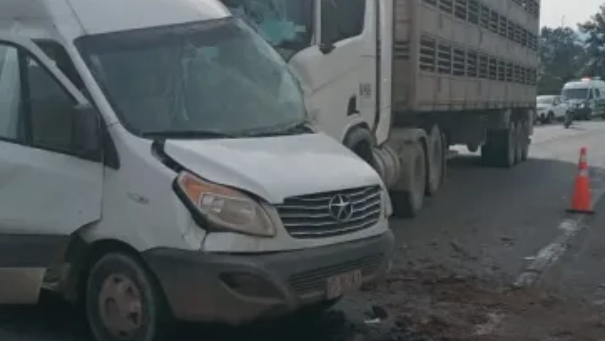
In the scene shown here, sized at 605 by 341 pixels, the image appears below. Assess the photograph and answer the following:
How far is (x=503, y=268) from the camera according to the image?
961 cm

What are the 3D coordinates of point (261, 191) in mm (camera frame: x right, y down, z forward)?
(-230, 116, 5708)

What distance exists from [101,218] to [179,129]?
703 millimetres

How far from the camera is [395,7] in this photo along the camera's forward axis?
12.6 meters

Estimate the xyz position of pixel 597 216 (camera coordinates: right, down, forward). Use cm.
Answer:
(392, 60, 1373)

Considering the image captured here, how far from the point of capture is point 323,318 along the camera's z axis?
23.2ft

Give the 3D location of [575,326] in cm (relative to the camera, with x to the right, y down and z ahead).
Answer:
(195, 111, 741)

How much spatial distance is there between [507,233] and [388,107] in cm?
197

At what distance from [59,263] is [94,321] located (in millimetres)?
415

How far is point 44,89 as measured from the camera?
20.5 feet

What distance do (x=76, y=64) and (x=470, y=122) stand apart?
1236 centimetres

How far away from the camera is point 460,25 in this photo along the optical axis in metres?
15.3

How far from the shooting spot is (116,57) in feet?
20.5

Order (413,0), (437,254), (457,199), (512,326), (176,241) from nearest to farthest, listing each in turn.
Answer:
1. (176,241)
2. (512,326)
3. (437,254)
4. (413,0)
5. (457,199)

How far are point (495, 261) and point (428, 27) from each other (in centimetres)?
423

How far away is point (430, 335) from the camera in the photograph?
6.89 meters

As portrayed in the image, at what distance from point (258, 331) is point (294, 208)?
4.28ft

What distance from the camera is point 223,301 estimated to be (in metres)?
5.68

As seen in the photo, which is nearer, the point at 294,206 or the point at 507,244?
the point at 294,206

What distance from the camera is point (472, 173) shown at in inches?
787

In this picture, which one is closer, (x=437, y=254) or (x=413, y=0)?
(x=437, y=254)

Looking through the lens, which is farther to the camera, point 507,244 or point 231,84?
point 507,244

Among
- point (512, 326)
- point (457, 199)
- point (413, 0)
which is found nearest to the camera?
point (512, 326)
